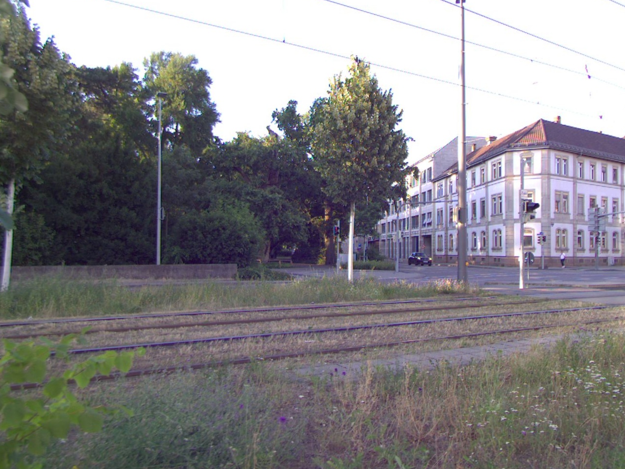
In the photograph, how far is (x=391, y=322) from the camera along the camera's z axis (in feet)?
28.2

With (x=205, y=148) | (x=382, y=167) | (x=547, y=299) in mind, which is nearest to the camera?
(x=547, y=299)

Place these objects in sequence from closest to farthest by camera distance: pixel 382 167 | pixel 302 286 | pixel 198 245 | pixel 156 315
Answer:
pixel 156 315 < pixel 302 286 < pixel 382 167 < pixel 198 245

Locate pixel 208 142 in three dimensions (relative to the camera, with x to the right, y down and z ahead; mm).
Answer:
(-10814, -9140, 50234)

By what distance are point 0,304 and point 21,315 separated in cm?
78

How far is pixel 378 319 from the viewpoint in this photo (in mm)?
9075

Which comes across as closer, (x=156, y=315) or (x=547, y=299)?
(x=156, y=315)

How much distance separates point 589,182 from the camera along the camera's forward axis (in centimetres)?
5446

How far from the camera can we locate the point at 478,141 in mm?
76175

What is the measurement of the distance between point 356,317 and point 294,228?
3202 cm

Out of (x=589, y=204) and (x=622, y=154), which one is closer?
(x=589, y=204)

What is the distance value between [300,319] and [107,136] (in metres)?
19.2

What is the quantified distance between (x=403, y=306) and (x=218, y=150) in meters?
35.3

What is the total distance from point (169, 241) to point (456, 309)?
1943cm

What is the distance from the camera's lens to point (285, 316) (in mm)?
9302

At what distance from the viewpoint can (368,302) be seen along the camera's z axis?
39.1ft

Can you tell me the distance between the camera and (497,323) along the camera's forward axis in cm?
866

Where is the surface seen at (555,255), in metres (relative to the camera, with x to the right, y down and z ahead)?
(25.64, 2.14, 50.53)

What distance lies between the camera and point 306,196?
193ft

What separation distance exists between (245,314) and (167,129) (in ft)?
141

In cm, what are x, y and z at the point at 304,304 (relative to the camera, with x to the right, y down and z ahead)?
(-19, 159, 1141)

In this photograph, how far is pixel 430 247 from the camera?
246 ft

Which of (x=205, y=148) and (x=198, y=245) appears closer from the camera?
(x=198, y=245)
